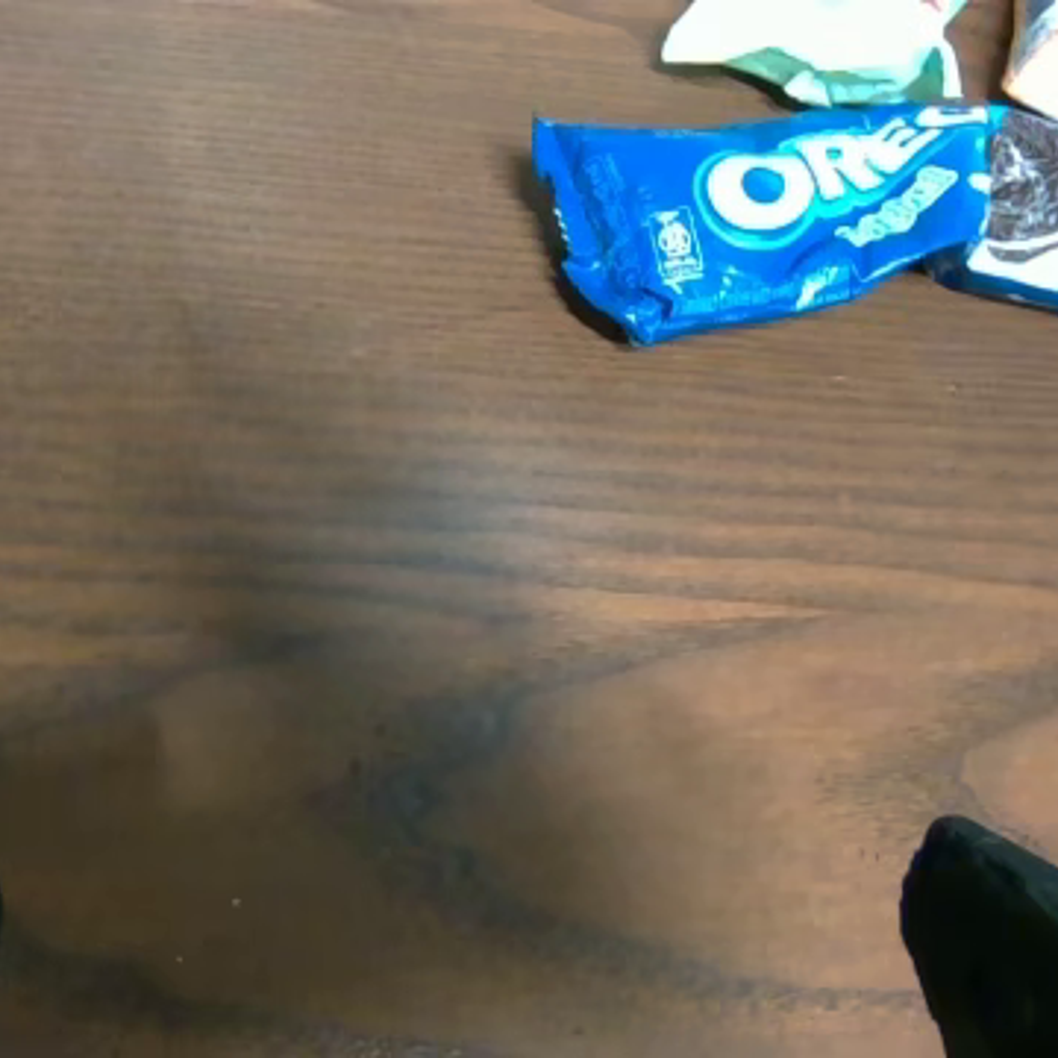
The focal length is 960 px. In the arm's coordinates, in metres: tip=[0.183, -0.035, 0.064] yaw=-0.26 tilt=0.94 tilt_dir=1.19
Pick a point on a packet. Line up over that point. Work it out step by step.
Packet: pixel (839, 48)
Going straight down, the gripper lands at: (360, 928)
Gap right in the picture ≈ 0.115 m
Gap up in the picture ≈ 0.219 m
Picture right, in the arm's axes = (cos(yaw), sin(yaw)) = (cos(-0.26), sin(-0.26)) = (0.966, -0.257)
Picture up, in the arm's axes = (-sin(yaw), cos(yaw)) = (0.257, 0.966)
Move = gap right × picture right + gap up × picture up = 0.115 × (0.966, -0.257) + 0.219 × (0.257, 0.966) = (0.167, 0.182) m
New position = tip + move = (0.183, -0.035) + (0.167, 0.182) = (0.350, 0.147) m
Distance to move = √(0.167² + 0.182²) = 0.247 m
Lined up to begin with (within 0.02 m)? 0.247 ≥ 0.02, so no
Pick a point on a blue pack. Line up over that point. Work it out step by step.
Blue pack: pixel (747, 221)
Going straight down, the gripper lands at: (360, 928)
Gap right in the picture ≈ 0.079 m
Gap up in the picture ≈ 0.148 m
Picture right, in the arm's axes = (cos(yaw), sin(yaw)) = (cos(-0.26), sin(-0.26)) = (0.966, -0.257)
Picture up, in the arm's axes = (-sin(yaw), cos(yaw)) = (0.257, 0.966)
Move = gap right × picture right + gap up × picture up = 0.079 × (0.966, -0.257) + 0.148 × (0.257, 0.966) = (0.114, 0.123) m
New position = tip + move = (0.183, -0.035) + (0.114, 0.123) = (0.297, 0.088) m
Distance to move = √(0.114² + 0.123²) = 0.168 m
Lined up to begin with (within 0.02 m)? 0.168 ≥ 0.02, so no
